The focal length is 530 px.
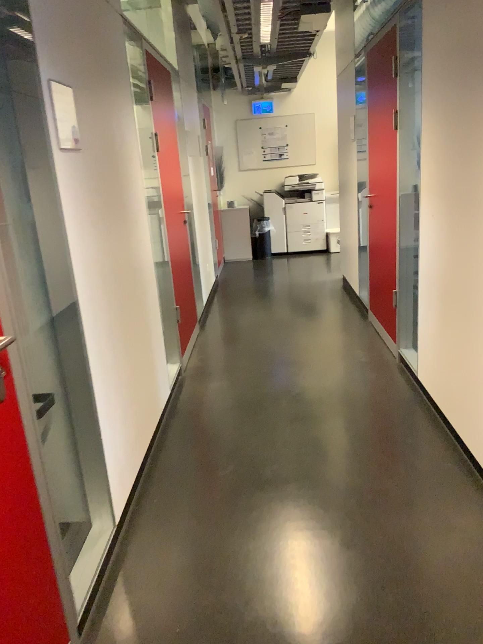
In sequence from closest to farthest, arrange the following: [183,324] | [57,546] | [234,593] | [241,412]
[57,546], [234,593], [241,412], [183,324]

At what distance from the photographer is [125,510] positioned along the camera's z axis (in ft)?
7.41

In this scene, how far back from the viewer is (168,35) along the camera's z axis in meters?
4.18

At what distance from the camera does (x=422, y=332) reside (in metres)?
2.77

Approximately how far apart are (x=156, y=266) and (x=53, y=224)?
5.70 ft

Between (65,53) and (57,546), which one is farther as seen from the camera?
(65,53)

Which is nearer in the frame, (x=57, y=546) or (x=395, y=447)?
(x=57, y=546)

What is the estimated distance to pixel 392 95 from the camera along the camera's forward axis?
3.48m

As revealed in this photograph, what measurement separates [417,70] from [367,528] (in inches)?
90.6

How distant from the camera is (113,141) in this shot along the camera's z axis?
95.0 inches

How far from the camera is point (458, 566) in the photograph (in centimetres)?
185

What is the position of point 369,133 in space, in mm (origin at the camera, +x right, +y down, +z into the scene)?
(972, -1365, 4020)

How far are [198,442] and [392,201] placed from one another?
6.64ft

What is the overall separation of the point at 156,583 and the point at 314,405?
151 centimetres

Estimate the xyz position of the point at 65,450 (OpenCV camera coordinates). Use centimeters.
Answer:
(-69, 53, 210)

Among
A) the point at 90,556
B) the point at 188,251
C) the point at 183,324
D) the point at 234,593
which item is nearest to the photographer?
the point at 234,593

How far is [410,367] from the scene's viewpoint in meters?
3.48

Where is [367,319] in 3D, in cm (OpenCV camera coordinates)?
(110, 4, 462)

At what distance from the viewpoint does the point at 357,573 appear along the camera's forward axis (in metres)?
1.86

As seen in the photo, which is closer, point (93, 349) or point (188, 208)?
point (93, 349)

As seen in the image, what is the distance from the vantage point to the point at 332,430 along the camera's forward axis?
2836 millimetres

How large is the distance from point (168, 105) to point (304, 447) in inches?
109

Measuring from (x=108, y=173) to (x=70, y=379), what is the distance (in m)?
0.92
